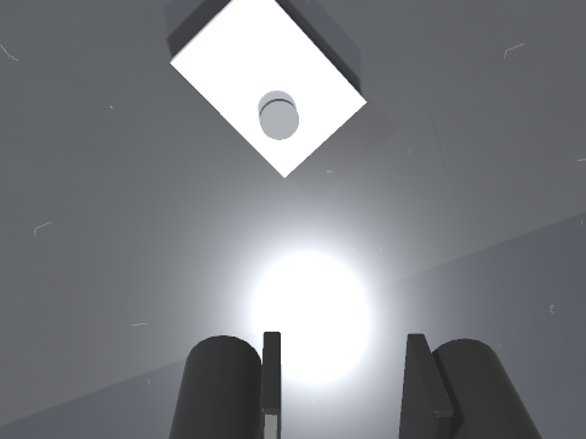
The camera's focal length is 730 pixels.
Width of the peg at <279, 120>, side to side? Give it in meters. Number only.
0.02

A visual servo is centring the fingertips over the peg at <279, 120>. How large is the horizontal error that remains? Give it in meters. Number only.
0.02

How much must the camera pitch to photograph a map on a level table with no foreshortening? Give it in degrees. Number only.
20

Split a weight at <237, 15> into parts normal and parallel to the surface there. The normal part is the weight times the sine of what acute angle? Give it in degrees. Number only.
90

